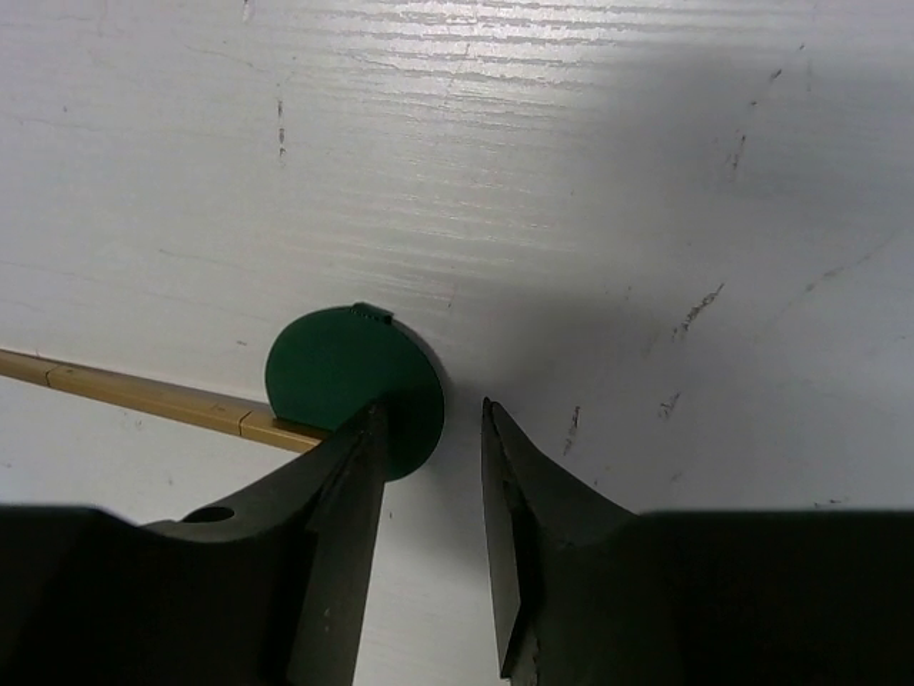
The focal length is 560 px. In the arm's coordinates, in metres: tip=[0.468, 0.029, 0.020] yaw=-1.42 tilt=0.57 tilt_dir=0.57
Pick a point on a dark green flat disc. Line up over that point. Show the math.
Dark green flat disc: pixel (350, 388)
Where the gripper would land: (435, 411)
Gap right in the image: about -0.024 m
Gap up in the image: about 0.004 m
Image right, in the arm's axes = (cos(yaw), sin(yaw)) = (cos(-1.42), sin(-1.42)) = (0.150, -0.989)
Image up, in the arm's axes = (-sin(yaw), cos(yaw)) = (0.989, 0.150)
Move = gap right * image right + gap up * image up = -0.024 * (0.150, -0.989) + 0.004 * (0.989, 0.150) = (0.000, 0.024) m
Target = tip + move = (0.468, 0.029) + (0.000, 0.024) = (0.468, 0.053) m
Distance to move = sqrt(0.000^2 + 0.024^2) = 0.024 m
Lined up already (within 0.02 m)? 0.024 >= 0.02, so no
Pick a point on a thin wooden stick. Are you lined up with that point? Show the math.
Thin wooden stick: pixel (144, 399)
Where the gripper would land: (435, 411)
Gap right in the image: about -0.097 m
Gap up in the image: about -0.010 m (as if seen from straight overhead; perspective puts the point's pixel above the landing spot)
Image right, in the arm's axes = (cos(yaw), sin(yaw)) = (cos(-1.42), sin(-1.42)) = (0.150, -0.989)
Image up, in the arm's axes = (-sin(yaw), cos(yaw)) = (0.989, 0.150)
Move = gap right * image right + gap up * image up = -0.097 * (0.150, -0.989) + (-0.010) * (0.989, 0.150) = (-0.024, 0.094) m
Target = tip + move = (0.468, 0.029) + (-0.024, 0.094) = (0.444, 0.123) m
Distance to move = sqrt((-0.024)^2 + 0.094^2) = 0.097 m
Lined up (within 0.02 m)? 0.097 >= 0.02, so no
